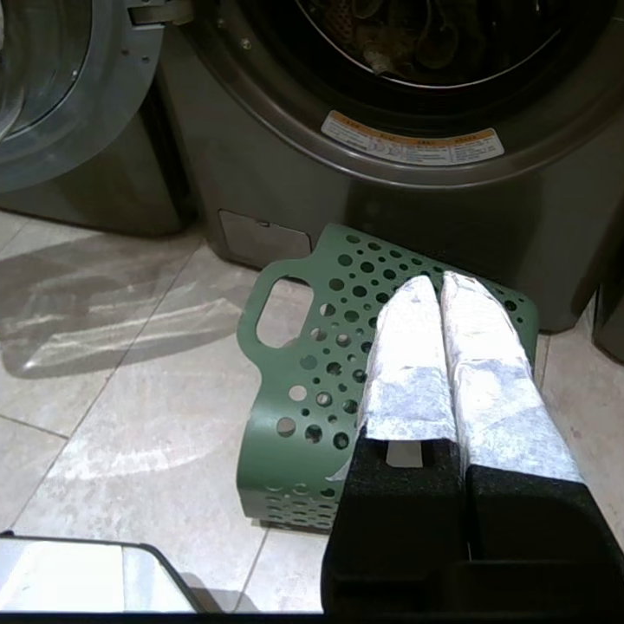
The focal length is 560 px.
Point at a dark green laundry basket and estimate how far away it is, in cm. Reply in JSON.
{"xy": [299, 434], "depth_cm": 60.2}
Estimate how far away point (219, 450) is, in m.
0.850
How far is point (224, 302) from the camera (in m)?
1.005
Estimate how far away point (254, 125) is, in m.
0.768
